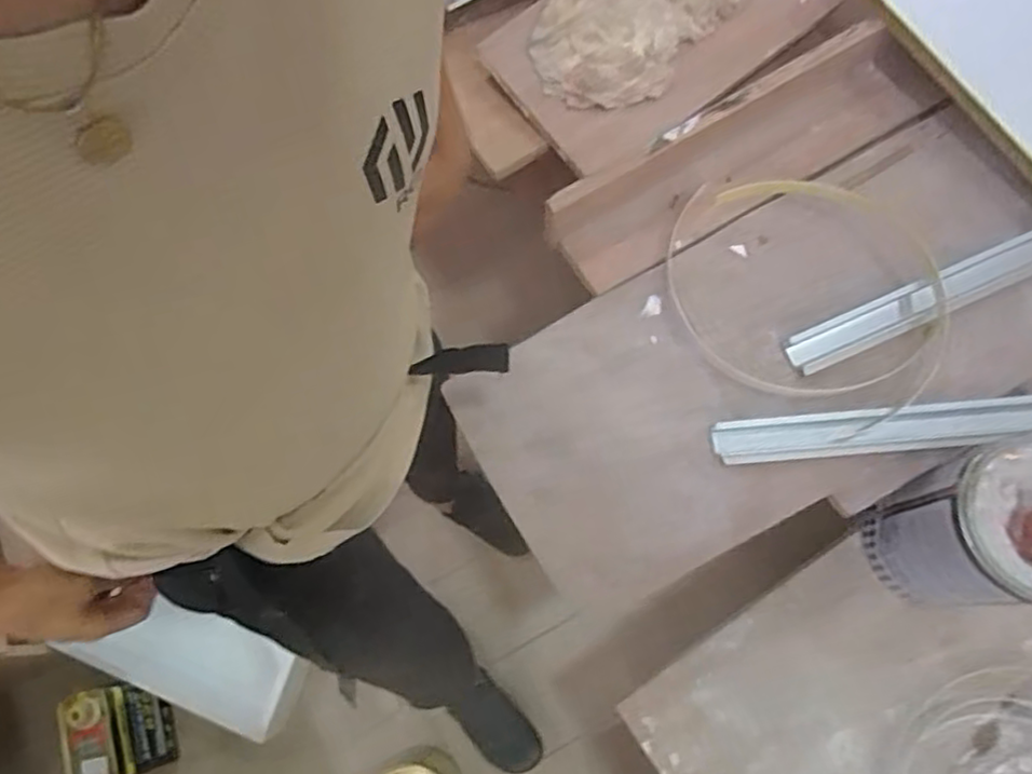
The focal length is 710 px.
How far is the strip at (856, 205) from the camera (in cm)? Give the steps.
Edge pixels: (669, 299), (947, 299)
Actual span ≈ 30.3 cm
Span in pixels = 947 − 669 = 278 px
Depth = focal length × actual span ÷ span in pixels = 710 × 30.3 ÷ 278 = 77.4 cm
